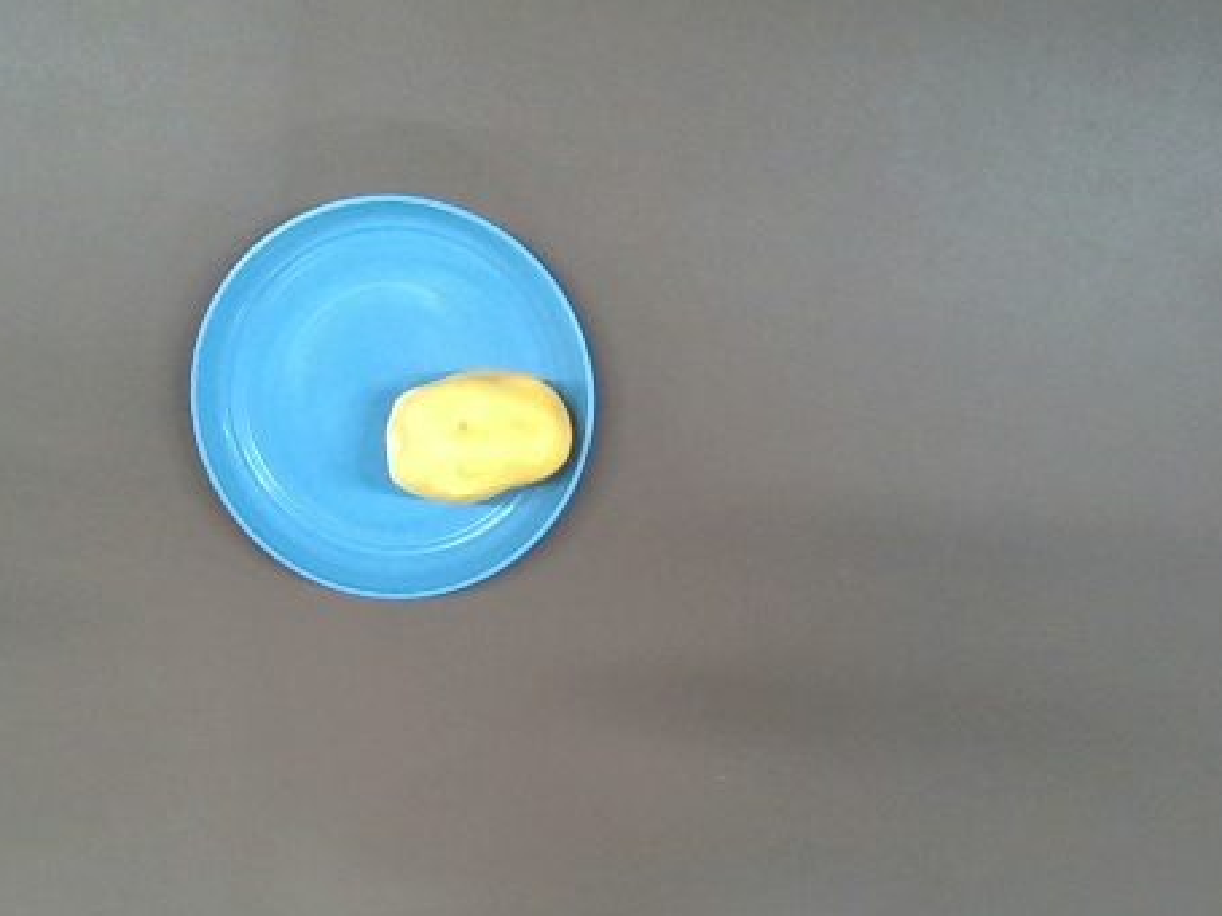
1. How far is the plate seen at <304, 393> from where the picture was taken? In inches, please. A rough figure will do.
21 in
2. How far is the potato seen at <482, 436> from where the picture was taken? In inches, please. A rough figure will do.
19 in
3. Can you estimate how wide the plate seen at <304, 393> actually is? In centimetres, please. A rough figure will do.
20 cm
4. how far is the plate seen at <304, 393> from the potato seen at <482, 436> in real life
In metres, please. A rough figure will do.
0.10 m
